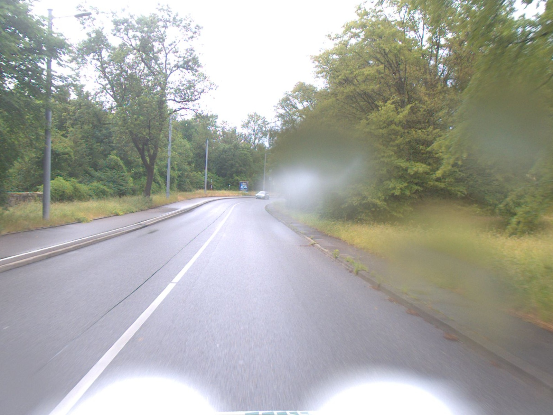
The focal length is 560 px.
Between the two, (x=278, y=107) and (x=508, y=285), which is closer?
(x=508, y=285)

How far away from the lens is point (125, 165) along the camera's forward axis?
65183 mm

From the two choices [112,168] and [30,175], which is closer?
[30,175]

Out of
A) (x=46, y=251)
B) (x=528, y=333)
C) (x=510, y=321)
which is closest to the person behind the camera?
(x=528, y=333)

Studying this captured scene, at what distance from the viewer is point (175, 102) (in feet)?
155

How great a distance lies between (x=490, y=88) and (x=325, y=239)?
46.2 feet

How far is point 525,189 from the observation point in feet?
37.2

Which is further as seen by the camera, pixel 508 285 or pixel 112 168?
pixel 112 168

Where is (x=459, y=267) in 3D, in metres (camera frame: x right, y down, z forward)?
(3.49, 1.08, 10.75)

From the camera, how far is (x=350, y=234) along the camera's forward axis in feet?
70.2

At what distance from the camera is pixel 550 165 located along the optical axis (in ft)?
38.5

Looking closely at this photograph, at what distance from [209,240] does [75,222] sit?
7910 mm

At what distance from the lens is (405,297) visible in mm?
9208

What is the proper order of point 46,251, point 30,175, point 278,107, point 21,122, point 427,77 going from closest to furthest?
1. point 46,251
2. point 21,122
3. point 427,77
4. point 30,175
5. point 278,107

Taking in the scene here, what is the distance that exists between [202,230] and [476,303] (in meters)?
18.9

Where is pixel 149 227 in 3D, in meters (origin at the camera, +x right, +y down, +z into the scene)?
(-6.23, 0.94, 27.17)

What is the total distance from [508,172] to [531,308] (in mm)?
19230

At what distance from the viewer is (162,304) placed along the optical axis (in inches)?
324

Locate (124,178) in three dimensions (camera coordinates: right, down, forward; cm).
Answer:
(-1586, -289, 5761)

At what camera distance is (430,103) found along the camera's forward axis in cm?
2513

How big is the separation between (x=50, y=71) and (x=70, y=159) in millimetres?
33722

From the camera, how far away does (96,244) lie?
58.6 feet

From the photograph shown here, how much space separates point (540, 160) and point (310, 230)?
623 inches
